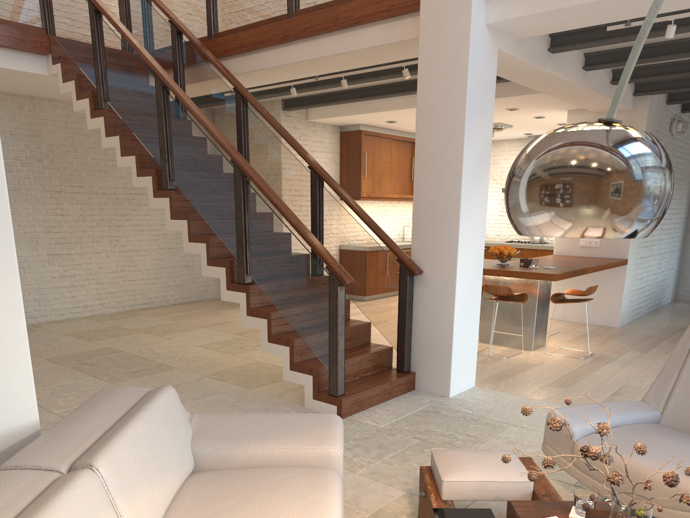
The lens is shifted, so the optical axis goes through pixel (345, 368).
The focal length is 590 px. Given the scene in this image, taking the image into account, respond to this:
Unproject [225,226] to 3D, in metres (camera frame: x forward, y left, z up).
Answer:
(4.94, 1.00, 1.19)

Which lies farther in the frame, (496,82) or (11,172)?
(11,172)

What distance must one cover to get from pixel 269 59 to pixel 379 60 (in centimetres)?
112

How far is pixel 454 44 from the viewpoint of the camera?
14.2 ft

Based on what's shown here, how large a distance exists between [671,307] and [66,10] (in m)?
9.35

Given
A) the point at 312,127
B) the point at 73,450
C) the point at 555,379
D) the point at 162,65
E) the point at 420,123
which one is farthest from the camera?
the point at 312,127

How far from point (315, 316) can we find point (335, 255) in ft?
3.70

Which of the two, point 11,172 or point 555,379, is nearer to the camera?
point 555,379

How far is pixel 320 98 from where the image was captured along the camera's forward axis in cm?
812

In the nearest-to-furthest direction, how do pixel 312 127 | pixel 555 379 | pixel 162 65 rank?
pixel 555 379
pixel 162 65
pixel 312 127

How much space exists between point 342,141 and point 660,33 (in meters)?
5.60

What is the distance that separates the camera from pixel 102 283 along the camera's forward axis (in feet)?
28.0

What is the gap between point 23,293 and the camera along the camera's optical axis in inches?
304

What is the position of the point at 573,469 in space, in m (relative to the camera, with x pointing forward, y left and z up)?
(3.00, -1.17, -0.52)

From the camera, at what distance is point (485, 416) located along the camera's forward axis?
4.53m

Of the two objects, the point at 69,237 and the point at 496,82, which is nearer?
the point at 496,82

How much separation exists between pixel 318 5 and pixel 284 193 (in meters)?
1.65

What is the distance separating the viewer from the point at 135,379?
5.42 metres

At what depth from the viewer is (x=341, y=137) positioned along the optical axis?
9.55 metres

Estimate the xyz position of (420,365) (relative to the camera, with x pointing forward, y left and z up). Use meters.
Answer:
(5.09, -0.66, 0.03)

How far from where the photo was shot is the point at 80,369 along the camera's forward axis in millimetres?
5742

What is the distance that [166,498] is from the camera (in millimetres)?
2271

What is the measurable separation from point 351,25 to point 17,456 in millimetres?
4637
